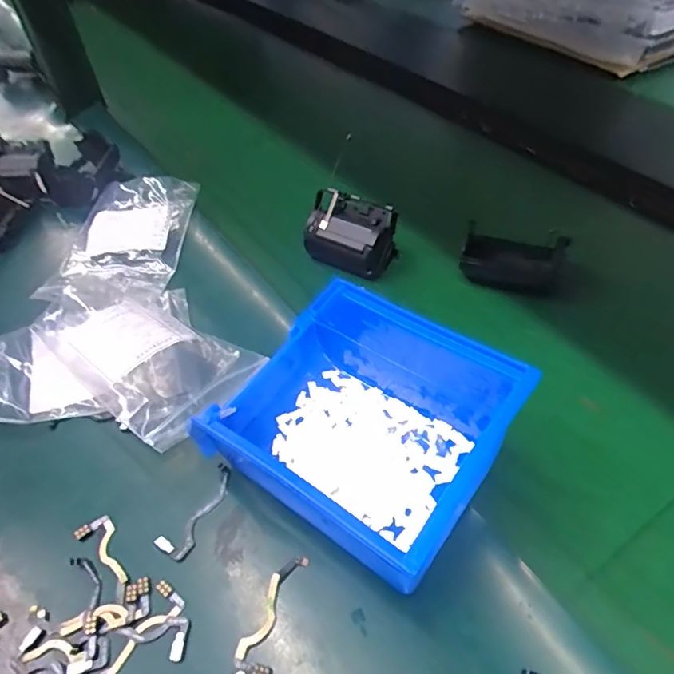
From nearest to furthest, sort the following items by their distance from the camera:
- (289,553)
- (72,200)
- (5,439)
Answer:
(289,553)
(5,439)
(72,200)

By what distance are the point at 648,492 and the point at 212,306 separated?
29.8 cm

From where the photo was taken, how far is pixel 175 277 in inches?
16.46

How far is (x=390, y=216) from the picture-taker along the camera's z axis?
397 mm

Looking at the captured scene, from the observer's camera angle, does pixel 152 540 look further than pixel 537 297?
No

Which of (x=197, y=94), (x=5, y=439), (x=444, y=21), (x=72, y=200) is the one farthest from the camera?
(x=444, y=21)

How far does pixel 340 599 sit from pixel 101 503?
143 mm

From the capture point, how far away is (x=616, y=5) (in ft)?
2.04

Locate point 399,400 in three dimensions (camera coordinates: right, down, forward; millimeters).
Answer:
(37, 37, 310)

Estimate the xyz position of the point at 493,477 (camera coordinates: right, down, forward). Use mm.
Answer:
(84, 76, 282)

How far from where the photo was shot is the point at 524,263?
1.261 feet

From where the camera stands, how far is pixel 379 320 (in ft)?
0.94

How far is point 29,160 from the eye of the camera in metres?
0.51

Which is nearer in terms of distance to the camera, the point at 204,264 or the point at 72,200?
the point at 204,264

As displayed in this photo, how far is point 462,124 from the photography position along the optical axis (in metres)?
0.56

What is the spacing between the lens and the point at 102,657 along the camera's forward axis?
24.2 cm

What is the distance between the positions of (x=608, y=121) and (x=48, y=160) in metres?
0.71

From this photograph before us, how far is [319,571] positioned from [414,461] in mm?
74

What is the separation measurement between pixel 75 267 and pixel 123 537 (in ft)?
0.81

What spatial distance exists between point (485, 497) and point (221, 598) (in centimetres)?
14.0

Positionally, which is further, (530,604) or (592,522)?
(592,522)

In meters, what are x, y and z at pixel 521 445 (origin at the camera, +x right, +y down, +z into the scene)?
(0.105, 0.062, 0.300)

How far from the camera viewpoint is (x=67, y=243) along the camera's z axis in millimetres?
466
